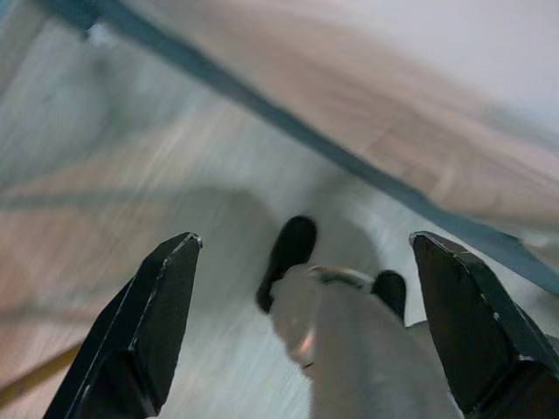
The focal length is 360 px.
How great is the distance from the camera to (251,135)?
2.128ft

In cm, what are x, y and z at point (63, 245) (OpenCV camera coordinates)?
(-39.2, 6.9, 63.5)

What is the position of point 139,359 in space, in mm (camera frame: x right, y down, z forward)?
(-27, 29, 68)

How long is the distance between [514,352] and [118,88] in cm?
69.0

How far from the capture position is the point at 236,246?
0.662 meters

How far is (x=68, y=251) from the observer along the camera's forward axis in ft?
2.087

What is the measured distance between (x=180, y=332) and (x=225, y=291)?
589 mm

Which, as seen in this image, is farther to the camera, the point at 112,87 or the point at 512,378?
the point at 112,87

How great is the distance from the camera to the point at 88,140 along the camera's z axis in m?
0.631

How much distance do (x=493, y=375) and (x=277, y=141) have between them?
600 millimetres

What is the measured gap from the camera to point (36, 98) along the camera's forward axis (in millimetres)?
615

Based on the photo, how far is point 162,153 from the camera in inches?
25.26

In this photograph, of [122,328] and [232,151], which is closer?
[122,328]

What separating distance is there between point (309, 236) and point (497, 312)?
58.2cm

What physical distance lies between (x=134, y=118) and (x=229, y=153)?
0.587 feet

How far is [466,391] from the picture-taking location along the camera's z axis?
0.079 metres

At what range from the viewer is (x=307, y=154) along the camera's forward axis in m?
0.662

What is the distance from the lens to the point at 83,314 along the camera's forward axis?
25.43 inches

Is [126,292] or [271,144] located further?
[271,144]

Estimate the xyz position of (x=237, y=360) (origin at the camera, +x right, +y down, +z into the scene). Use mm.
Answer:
(-84, 287, 667)

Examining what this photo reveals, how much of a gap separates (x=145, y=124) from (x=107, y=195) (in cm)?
14.4
